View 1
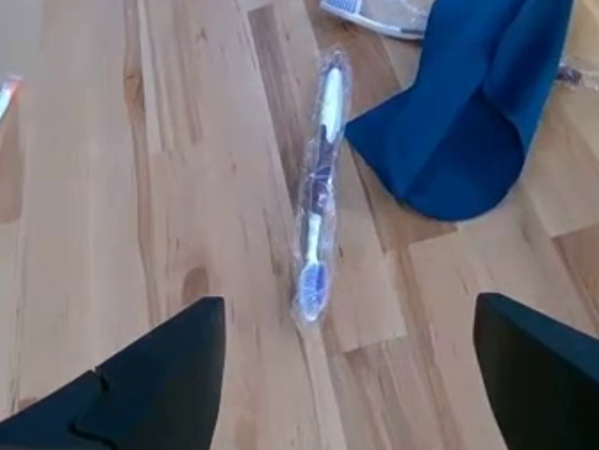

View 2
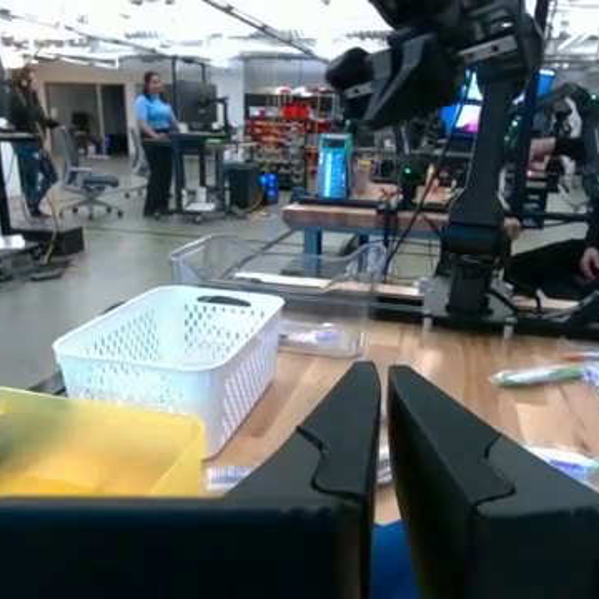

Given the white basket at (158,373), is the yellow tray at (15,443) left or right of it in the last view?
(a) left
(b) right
a
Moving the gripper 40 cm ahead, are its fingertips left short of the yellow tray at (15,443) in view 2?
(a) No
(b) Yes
a
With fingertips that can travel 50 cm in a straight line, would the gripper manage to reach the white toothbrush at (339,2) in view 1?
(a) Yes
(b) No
a
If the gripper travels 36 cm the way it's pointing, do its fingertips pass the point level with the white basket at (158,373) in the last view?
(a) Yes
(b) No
a
